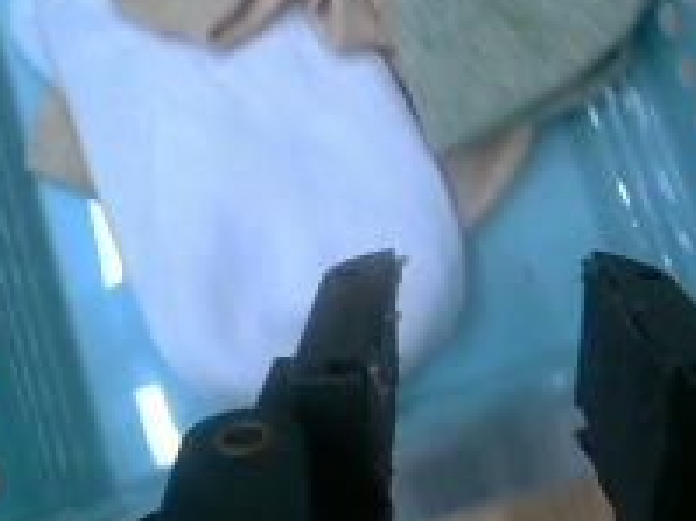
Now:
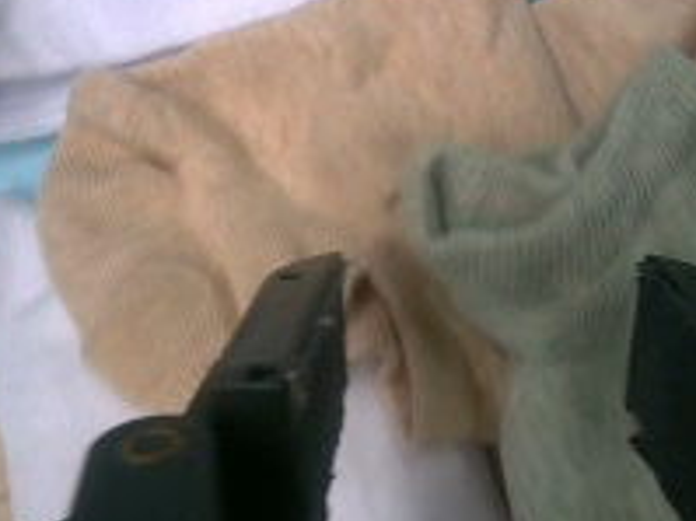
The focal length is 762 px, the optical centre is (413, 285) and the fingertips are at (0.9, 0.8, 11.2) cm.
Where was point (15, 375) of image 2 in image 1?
[66, 32]
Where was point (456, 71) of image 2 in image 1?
out of view
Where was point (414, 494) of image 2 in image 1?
[340, 84]
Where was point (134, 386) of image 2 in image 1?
[148, 13]
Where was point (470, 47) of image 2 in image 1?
out of view
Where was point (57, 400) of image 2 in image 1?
[96, 40]
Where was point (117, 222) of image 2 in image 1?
out of view
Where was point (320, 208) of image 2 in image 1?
out of view
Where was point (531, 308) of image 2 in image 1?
out of view
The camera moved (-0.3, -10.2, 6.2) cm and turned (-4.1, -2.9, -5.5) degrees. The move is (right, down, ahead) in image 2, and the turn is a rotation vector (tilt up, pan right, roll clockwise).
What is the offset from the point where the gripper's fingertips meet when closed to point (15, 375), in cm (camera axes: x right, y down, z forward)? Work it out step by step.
Match in image 1: (66, 32)
Lens distortion: small
Corrected for the turn = (66, 32) rotated by (4.1, 2.9, 5.5) degrees = (131, -55)
Parallax in y = -55 − 375 = -430 px
Pixels from centre = -55 − 285 = -340 px
Depth = (focal length × move down − pixels from centre × move ahead) ÷ parallax = (762 × (-10.2) − (-340) × 6.2) ÷ (-430) = (-7772.4 − (-2108)) ÷ (-430) = -5664.4 ÷ (-430) = 13.2 cm
Right of the camera = (x − centre x) × depth ÷ focal length = (15 − 413) × 13.2 ÷ 762 = -6.9 cm
Down from the camera = (y − centre y) × depth ÷ focal length = (375 − 285) × 13.2 ÷ 762 = 1.6 cm
Offset = (right, down, depth) − fingertips = (-6.9, 1.6, 13.2) − (0.9, 0.8, 11.2) = (-7.8, 0.8, 2.0) cm
If I closed now, would that point be between the fingertips? no
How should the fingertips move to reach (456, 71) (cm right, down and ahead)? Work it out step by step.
Match in image 1: out of view, so can't triangulate
Depth ≈ 13.1 cm
Right of the camera = (x − centre x) × depth ÷ focal length = (456 − 413) × 13.1 ÷ 762 = 0.7 cm
Down from the camera = (y − centre y) × depth ÷ focal length = (71 − 285) × 13.1 ÷ 762 = -3.7 cm
Offset = (right, down, depth) − fingertips = (0.7, -3.7, 13.1) − (0.9, 0.8, 11.2) = (-0.2, -4.5, 1.9) cm
If I closed now, would that point be between the fingertips? no
